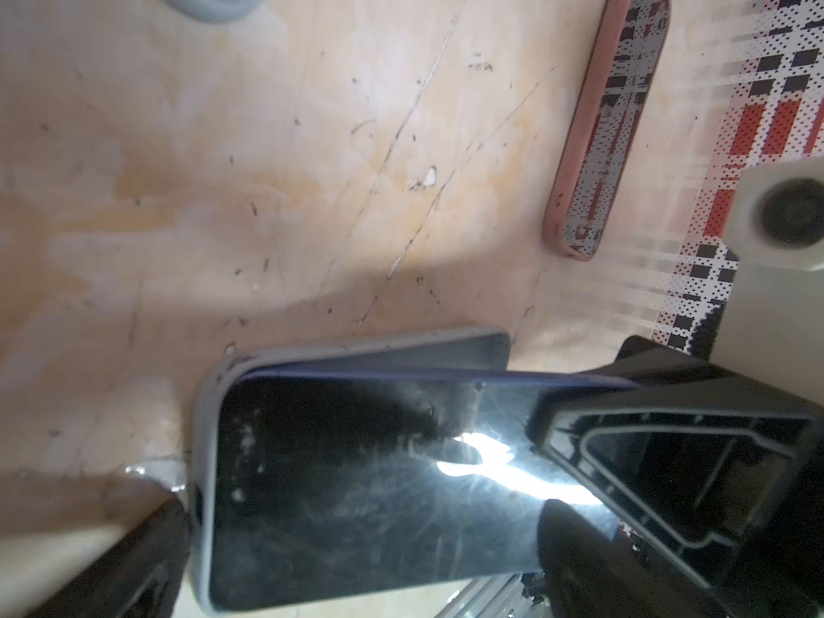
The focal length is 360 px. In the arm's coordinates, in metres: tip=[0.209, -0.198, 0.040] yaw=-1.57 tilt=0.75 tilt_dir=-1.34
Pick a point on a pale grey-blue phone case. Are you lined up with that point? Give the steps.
Pale grey-blue phone case: pixel (206, 438)
Spot straight below the gripper: (331, 499)
Offset right in the picture ≈ -0.025 m
Offset up in the picture ≈ 0.023 m
Picture right, in the arm's axes = (cos(yaw), sin(yaw)) = (cos(-1.57), sin(-1.57)) = (0.001, -1.000)
Picture up, in the arm's axes = (-sin(yaw), cos(yaw)) = (1.000, 0.001)
Move = offset right · picture right + offset up · picture up = -0.025 · (0.001, -1.000) + 0.023 · (1.000, 0.001) = (0.023, 0.025) m
New position = tip + move = (0.209, -0.198) + (0.023, 0.025) = (0.232, -0.173) m
Distance to move = √(0.023² + 0.025²) = 0.034 m
Lined up (within 0.02 m)? 0.034 ≥ 0.02, so no
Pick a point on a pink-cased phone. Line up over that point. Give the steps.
Pink-cased phone: pixel (601, 139)
Spot straight below the gripper: (331, 499)
Offset right in the picture ≈ 0.196 m
Offset up in the picture ≈ 0.104 m
Picture right, in the arm's axes = (cos(yaw), sin(yaw)) = (cos(-1.57), sin(-1.57)) = (0.001, -1.000)
Picture up, in the arm's axes = (-sin(yaw), cos(yaw)) = (1.000, 0.001)
Move = offset right · picture right + offset up · picture up = 0.196 · (0.001, -1.000) + 0.104 · (1.000, 0.001) = (0.104, -0.196) m
New position = tip + move = (0.209, -0.198) + (0.104, -0.196) = (0.313, -0.394) m
Distance to move = √(0.104² + (-0.196)²) = 0.222 m
Lined up before moving (within 0.02 m)? 0.222 ≥ 0.02, so no
